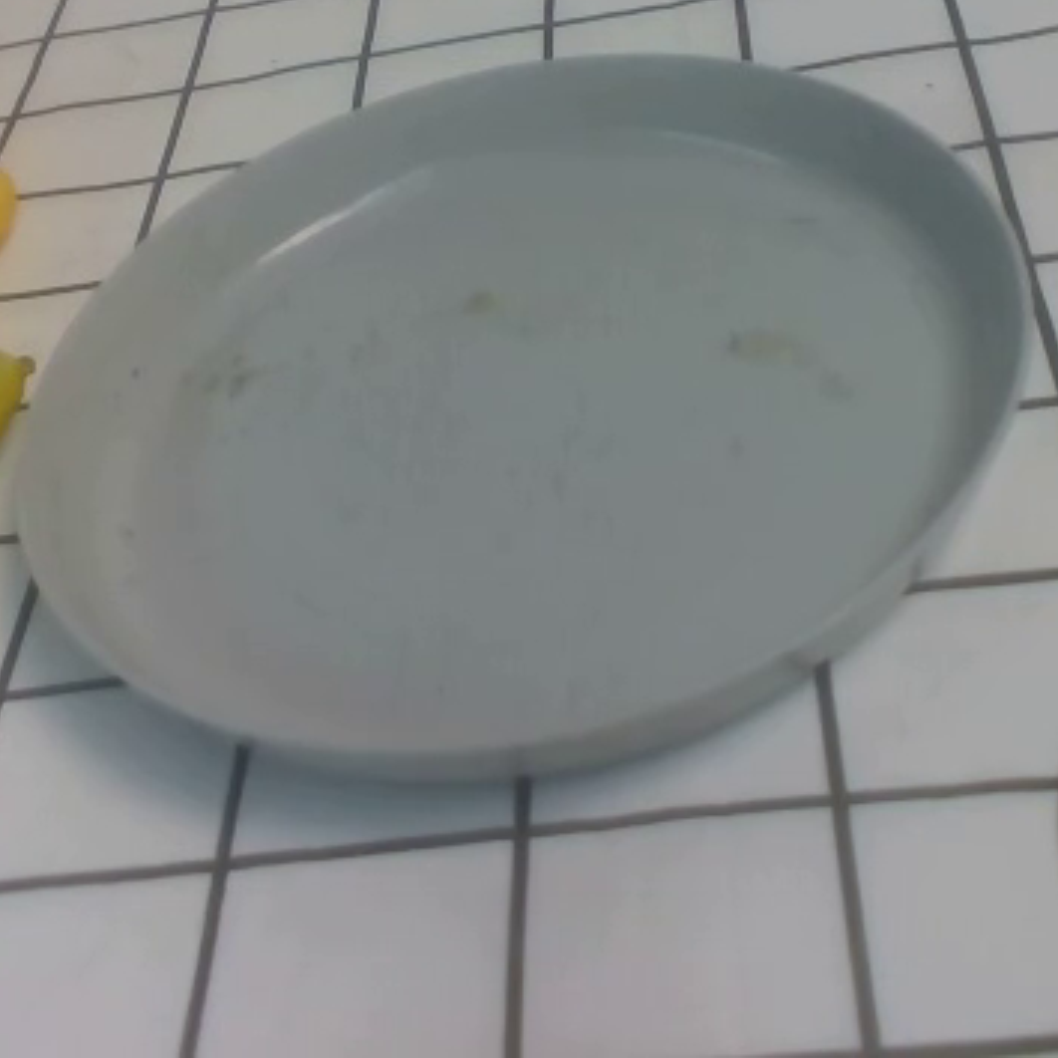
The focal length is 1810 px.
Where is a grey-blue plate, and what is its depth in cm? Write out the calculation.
Pixel: (557, 398)
Endpoints: (30, 566), (1023, 276)
Apparent size = √((1023 - 30)² + (566 - 276)²) = 1034 px
Real size ≈ 19.1 cm
Depth = focal length × real size / apparent size = 1810 × 19.1 / 1034 = 33.4 cm
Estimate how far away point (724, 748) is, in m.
0.293
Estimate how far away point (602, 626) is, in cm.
31.4
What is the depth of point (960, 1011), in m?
0.253
